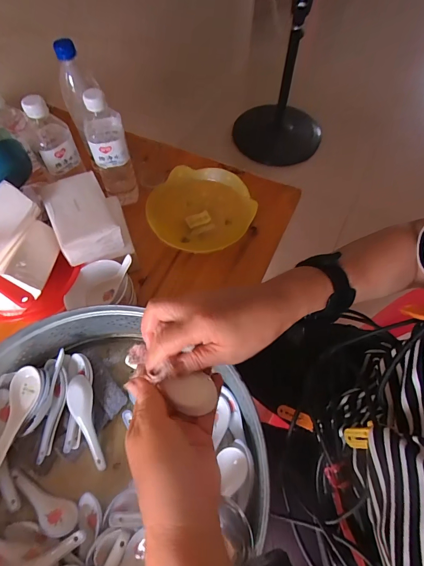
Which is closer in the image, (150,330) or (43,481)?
(150,330)

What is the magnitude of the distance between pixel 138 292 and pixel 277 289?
31.4 centimetres

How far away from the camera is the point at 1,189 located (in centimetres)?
47.9

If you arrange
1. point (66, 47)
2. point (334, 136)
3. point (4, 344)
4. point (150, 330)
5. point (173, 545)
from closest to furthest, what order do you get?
point (173, 545)
point (150, 330)
point (4, 344)
point (66, 47)
point (334, 136)

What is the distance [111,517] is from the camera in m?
0.40

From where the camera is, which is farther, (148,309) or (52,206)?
(52,206)

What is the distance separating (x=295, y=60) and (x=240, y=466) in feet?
4.79

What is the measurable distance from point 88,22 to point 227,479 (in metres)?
0.93

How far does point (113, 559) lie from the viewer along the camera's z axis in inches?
15.06

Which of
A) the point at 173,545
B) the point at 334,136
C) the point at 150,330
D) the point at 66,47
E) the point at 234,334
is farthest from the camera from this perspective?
the point at 334,136

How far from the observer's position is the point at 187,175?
0.63 m

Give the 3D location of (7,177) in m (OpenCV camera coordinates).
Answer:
(-0.291, -0.150, 0.484)

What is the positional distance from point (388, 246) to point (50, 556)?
1.732ft

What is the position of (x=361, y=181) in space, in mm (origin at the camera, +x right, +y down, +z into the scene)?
(853, -580, 1935)

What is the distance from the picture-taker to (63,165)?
0.56 m

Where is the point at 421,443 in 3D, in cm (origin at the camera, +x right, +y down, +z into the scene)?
(16.1, 12.3, 26.1)

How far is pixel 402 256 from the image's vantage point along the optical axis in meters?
0.38

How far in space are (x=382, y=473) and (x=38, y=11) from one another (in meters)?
0.98

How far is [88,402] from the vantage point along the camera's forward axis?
0.46m

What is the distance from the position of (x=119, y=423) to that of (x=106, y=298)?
0.608ft

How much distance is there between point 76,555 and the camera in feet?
1.30

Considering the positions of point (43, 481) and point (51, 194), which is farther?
point (51, 194)

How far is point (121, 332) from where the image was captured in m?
0.52
